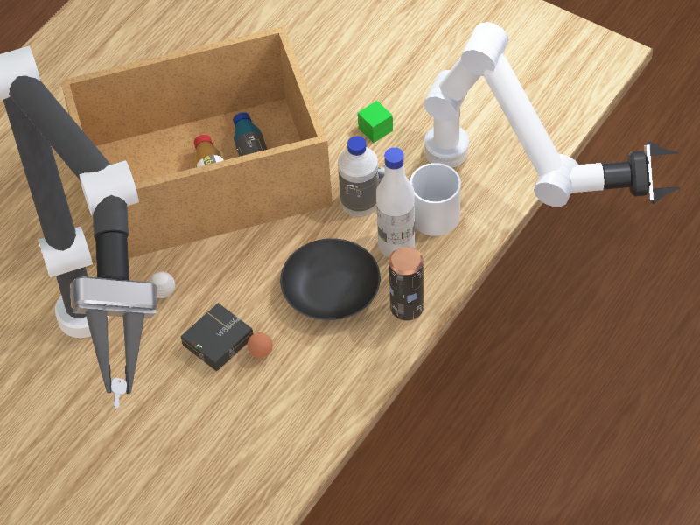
Distance of pixel [297, 208] from the lens in meters?
Answer: ~3.07 m
How far from the camera would you say pixel [23, 30] is in meters?
Answer: ~4.47 m
Give me the range from the camera to the mug seen at [436, 199]. [meters]
Answer: ~3.08 m
What's the additional depth of pixel [455, 148] compared with the key seen at [118, 389] in meters?
Answer: ~0.63 m
Check whether the distance from the camera to pixel [565, 67] is below 2 m.
Answer: No
How far does the can seen at [406, 283] lie from the point of view of this shot in meters?
Answer: ~2.86 m
What's the range from the camera to the box seen at [217, 337] in meters?
Answer: ~2.91 m
the camera and pixel [187, 165] less than 7 m apart?
Answer: Yes
